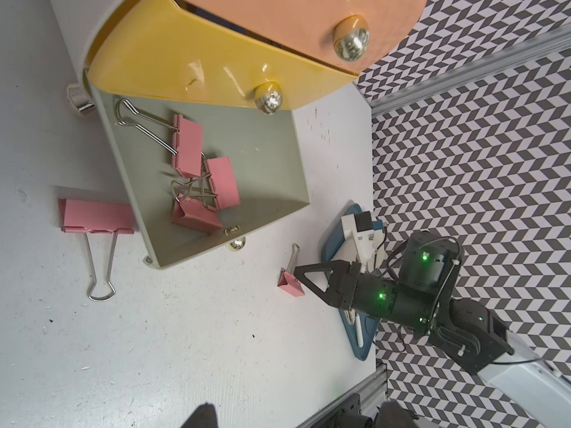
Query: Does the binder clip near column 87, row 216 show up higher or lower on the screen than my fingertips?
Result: higher
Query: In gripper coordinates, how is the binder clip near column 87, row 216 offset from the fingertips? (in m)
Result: left by 0.162 / up by 0.007 / forward by 0.155
